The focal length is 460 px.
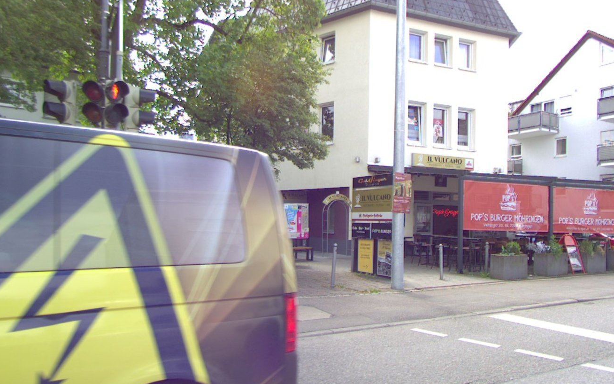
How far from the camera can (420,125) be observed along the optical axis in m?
19.4

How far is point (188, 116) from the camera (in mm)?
12889

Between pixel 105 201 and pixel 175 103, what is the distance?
33.7 ft

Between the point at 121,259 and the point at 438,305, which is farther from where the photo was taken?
the point at 438,305

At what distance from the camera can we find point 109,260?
2014mm

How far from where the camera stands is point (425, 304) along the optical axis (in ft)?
26.4

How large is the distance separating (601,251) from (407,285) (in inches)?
337

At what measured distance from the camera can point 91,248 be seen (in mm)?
2009

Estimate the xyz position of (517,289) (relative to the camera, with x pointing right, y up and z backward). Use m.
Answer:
(4.38, -1.97, -9.90)

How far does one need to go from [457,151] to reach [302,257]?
1839cm

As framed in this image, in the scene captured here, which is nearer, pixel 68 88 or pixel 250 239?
pixel 250 239

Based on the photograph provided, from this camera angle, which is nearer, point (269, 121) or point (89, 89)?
point (89, 89)

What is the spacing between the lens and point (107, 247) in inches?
81.1

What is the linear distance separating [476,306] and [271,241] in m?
6.57

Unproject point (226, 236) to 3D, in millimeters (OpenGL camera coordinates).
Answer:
(-424, -225, -2402)

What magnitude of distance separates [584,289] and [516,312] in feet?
11.7

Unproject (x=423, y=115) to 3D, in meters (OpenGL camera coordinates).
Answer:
(4.66, 2.94, -19.16)

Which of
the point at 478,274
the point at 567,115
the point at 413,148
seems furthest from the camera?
the point at 567,115

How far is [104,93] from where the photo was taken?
583 cm

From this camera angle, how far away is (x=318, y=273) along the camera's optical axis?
270cm

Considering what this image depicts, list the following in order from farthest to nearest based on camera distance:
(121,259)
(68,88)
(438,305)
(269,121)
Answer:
1. (269,121)
2. (438,305)
3. (68,88)
4. (121,259)

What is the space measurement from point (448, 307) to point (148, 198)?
6942 mm

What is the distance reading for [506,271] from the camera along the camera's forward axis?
12220 mm
